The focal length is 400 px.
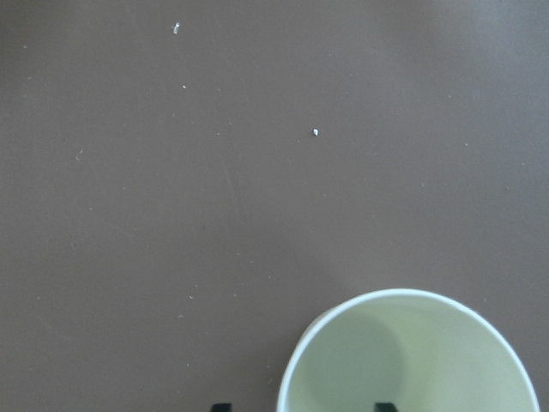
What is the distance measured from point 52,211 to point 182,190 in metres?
0.068

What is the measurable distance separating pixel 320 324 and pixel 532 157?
147mm

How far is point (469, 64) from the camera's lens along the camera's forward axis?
8.92 inches

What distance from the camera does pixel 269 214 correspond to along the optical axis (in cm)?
21.0

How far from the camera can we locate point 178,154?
215 millimetres

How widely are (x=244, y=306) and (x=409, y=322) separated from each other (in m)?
0.083

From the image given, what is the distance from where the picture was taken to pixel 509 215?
0.211 meters

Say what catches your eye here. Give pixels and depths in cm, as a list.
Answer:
- cream-yellow cup (412, 360): 19.6 cm

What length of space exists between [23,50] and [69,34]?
0.090ft

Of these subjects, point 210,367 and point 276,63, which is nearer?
point 210,367

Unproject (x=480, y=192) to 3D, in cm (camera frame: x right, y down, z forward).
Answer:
(11.0, -0.8, 21.3)

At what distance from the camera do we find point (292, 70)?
225mm

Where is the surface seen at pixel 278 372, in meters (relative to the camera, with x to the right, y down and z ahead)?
(0.002, 0.080, 0.195)

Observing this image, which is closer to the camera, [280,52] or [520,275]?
[520,275]

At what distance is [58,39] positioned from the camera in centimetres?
22.8

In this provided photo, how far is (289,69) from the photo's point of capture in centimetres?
22.5

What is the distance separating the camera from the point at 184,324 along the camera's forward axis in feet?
0.654
